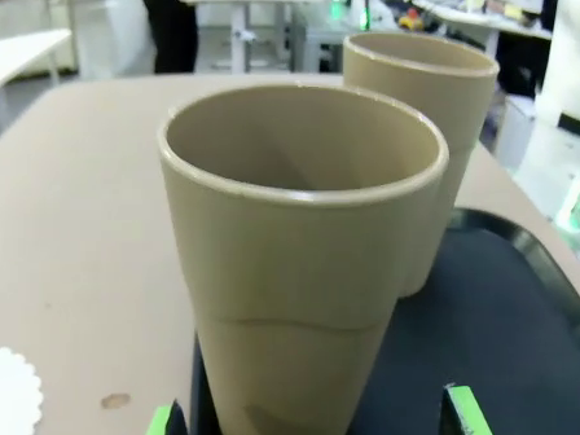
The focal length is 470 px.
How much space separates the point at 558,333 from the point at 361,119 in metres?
0.221

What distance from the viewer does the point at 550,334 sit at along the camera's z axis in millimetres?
279

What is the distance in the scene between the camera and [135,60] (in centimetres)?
373.7

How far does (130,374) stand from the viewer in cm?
24.6

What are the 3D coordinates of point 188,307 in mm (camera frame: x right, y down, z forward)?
(-65, 57, 294)

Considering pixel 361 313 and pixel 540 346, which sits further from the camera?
pixel 540 346

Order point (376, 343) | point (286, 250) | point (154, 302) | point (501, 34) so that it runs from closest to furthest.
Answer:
point (286, 250)
point (376, 343)
point (154, 302)
point (501, 34)

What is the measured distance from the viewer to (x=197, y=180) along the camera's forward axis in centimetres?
10.9

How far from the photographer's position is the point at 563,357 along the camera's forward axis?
0.261 m

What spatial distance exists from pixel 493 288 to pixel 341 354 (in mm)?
218

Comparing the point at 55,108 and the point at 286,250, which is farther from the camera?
the point at 55,108

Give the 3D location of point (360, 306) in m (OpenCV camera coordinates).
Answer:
(0.020, 0.025, 0.129)

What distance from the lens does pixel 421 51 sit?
10.84 inches

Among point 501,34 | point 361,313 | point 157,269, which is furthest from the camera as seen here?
point 501,34

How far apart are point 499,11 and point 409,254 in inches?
86.83

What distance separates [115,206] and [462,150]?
28.4 cm

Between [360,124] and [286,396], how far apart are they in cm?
10.1

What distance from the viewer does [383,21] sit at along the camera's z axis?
1.968 meters

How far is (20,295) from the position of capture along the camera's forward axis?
292mm

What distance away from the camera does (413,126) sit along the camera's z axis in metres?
0.153

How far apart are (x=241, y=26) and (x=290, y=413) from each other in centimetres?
193.1

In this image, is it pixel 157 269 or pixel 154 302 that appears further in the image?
pixel 157 269

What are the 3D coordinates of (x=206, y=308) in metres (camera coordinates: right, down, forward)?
(-0.025, 0.027, 0.140)
